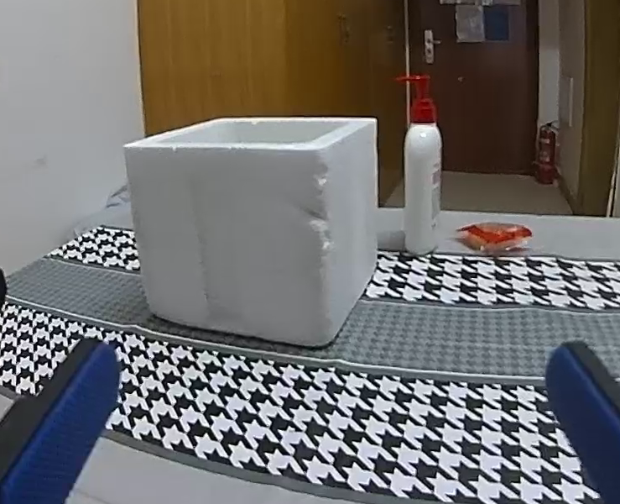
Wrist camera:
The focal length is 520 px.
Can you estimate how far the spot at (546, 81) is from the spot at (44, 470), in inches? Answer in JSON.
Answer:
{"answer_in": 160.8}
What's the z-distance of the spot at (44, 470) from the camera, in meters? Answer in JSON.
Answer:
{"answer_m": 0.077}
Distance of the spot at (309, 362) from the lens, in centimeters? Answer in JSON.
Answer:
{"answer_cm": 39.0}
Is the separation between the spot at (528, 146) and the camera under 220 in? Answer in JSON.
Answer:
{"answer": true}
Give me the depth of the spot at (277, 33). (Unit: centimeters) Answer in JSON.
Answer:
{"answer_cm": 152.6}
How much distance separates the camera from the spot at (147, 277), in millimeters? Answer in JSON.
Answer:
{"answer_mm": 441}
